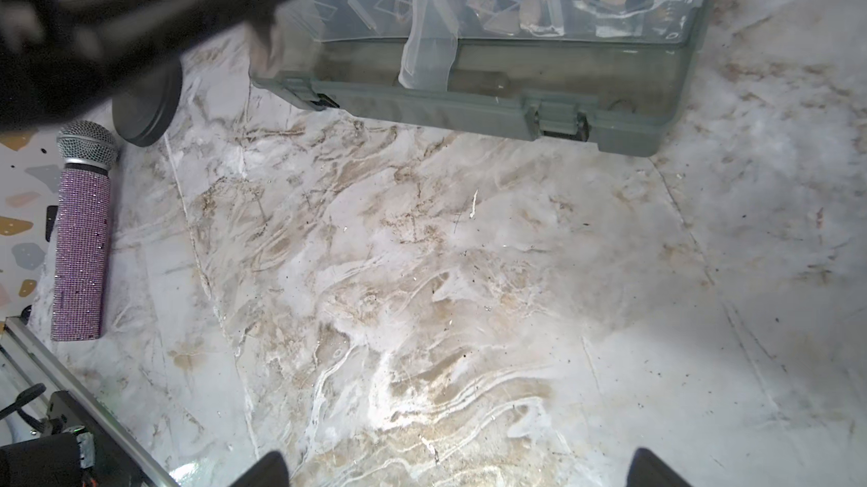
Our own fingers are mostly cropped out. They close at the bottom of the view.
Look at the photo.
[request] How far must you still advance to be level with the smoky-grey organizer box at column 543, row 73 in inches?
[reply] Around 7.6 inches to go.
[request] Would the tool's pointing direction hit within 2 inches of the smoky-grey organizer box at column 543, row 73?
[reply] Nope
